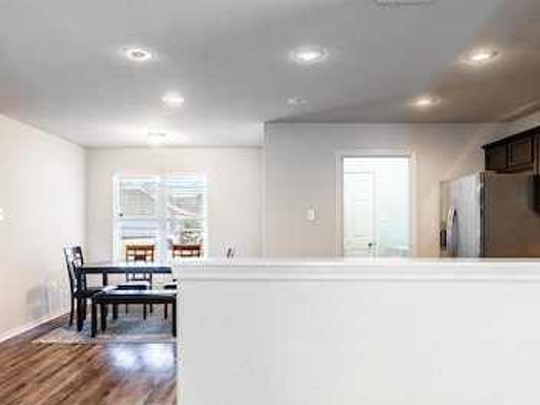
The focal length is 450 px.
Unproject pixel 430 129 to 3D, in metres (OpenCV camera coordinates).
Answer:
(1.83, -0.82, 5.23)

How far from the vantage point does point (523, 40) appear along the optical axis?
111 inches

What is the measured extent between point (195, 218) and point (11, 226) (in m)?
2.64

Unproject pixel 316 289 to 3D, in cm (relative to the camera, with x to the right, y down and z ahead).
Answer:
(18, 34, 174)

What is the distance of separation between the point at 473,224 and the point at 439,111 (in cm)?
125

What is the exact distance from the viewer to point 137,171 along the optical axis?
693 cm

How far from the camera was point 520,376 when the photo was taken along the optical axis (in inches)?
67.8

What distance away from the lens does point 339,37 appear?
2.76 metres

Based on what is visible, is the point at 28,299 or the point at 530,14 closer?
the point at 530,14

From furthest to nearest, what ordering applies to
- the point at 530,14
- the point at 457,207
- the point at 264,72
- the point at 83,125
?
the point at 83,125, the point at 457,207, the point at 264,72, the point at 530,14

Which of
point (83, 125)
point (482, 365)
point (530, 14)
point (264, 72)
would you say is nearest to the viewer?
point (482, 365)

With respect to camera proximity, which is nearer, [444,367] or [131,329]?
[444,367]

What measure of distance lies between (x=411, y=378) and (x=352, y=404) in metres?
0.25

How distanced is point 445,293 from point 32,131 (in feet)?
16.9

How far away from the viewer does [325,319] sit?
68.3 inches

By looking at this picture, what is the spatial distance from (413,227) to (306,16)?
132 inches

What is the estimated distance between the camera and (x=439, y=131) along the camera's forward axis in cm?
523

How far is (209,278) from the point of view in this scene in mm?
1728

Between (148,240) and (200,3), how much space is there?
5.08 m

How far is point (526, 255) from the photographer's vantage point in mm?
3952

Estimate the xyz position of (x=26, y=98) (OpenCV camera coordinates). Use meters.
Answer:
(-2.17, -0.92, 4.11)

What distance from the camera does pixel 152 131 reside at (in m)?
5.58

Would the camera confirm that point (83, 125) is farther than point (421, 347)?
Yes
